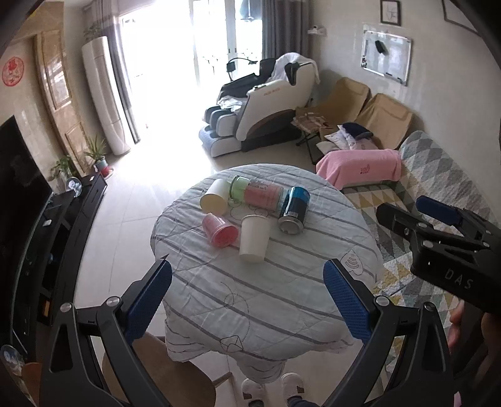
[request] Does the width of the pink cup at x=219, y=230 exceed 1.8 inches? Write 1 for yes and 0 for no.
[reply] 1
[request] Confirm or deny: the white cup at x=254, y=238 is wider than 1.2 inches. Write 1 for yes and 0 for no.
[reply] 1
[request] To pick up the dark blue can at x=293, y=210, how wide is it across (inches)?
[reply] 2.3 inches
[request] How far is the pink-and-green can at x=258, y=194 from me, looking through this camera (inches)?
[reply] 18.7 inches
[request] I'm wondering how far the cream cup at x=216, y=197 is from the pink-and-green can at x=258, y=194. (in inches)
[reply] 4.1 inches
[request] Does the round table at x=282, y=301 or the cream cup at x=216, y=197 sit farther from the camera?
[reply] The cream cup
